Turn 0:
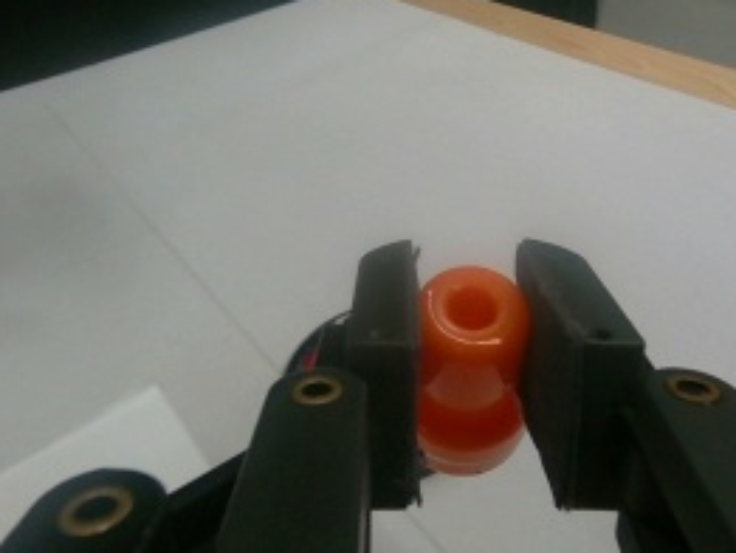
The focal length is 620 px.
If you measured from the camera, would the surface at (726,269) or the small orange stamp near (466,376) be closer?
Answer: The small orange stamp near (466,376).
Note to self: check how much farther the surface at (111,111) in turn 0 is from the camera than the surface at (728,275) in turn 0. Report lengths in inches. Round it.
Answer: About 7 inches.
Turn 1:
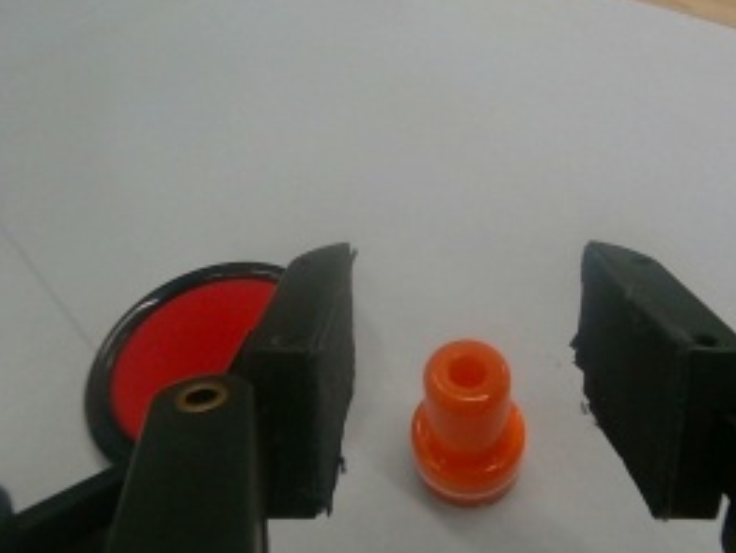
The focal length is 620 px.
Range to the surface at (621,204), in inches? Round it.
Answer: About 8 inches.
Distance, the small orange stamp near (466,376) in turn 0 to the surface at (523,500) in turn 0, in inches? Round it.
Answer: About 4 inches.
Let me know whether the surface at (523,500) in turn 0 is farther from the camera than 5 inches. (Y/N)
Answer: Y.
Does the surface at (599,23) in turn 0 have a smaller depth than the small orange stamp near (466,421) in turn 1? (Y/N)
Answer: N.
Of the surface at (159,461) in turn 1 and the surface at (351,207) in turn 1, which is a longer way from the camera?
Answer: The surface at (351,207) in turn 1.
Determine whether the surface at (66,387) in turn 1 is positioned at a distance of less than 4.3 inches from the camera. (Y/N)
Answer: N.
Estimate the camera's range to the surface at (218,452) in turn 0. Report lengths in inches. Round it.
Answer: About 8 inches.
